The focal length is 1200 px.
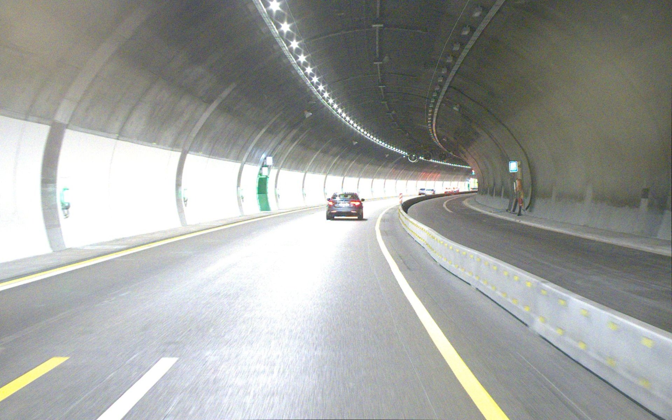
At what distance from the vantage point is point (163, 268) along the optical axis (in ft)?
75.5

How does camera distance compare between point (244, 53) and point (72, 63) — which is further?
point (244, 53)

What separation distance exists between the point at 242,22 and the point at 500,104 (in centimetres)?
3087

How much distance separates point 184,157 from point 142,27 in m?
18.4

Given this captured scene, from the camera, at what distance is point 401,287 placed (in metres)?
19.1

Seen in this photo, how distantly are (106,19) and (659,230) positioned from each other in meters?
19.3

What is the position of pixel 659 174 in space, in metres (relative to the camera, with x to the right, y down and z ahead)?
(10.48, -0.99, 38.58)

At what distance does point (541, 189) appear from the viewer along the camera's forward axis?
6915cm

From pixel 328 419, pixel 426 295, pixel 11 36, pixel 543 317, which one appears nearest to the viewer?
pixel 328 419

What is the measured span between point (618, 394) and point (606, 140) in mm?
37915

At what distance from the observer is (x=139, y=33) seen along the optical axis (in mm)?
29730

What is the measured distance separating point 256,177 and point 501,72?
22685mm

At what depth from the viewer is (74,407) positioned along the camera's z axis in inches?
330

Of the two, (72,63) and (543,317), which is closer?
(543,317)

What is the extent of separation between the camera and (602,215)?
47.2 meters

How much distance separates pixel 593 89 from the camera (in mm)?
42326

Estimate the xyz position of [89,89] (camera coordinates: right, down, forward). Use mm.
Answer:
(-5964, -2834, 29299)

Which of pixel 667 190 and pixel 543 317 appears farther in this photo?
pixel 667 190

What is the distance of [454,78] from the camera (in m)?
64.6

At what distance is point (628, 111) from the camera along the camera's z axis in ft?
131

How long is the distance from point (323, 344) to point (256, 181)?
61.3 meters

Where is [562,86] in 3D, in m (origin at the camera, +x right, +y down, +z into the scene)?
(8.89, -4.61, 46.53)

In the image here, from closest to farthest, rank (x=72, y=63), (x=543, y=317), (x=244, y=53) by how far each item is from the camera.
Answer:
(x=543, y=317), (x=72, y=63), (x=244, y=53)
